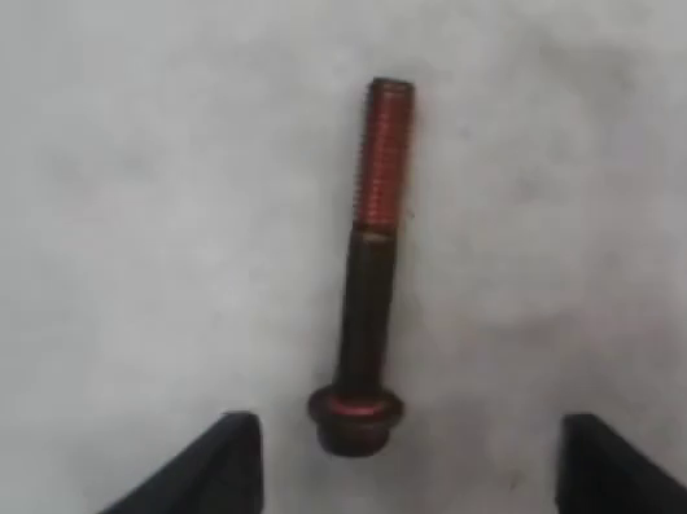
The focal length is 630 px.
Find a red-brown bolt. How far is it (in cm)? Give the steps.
Location: (366, 259)
Opposite edges: (353, 456), (367, 93)
Size in the image = √((367 − 353)² + (456 − 93)²) = 363 px
Physical size ≈ 7.4 cm
Distance = focal length × physical size ÷ size in the image = 630 × 7.4 ÷ 363 = 12.8 cm
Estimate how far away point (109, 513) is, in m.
0.081
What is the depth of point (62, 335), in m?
0.136
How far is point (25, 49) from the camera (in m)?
0.118
